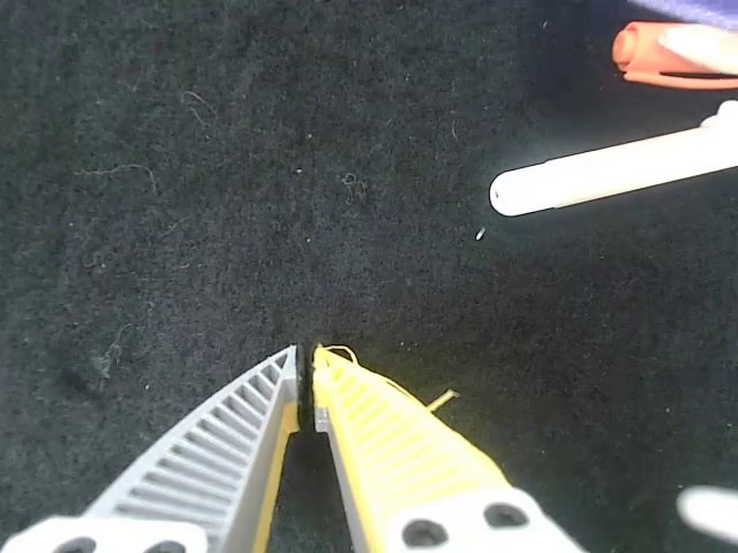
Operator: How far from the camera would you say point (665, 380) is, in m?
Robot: approx. 0.154 meters
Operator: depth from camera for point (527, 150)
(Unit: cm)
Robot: approx. 15.8 centimeters
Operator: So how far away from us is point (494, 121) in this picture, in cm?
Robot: approx. 15.9 centimeters
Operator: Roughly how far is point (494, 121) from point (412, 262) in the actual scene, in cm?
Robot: approx. 5.0 centimeters
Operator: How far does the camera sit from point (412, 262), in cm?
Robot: approx. 15.6 centimeters
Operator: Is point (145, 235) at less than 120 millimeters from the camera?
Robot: no
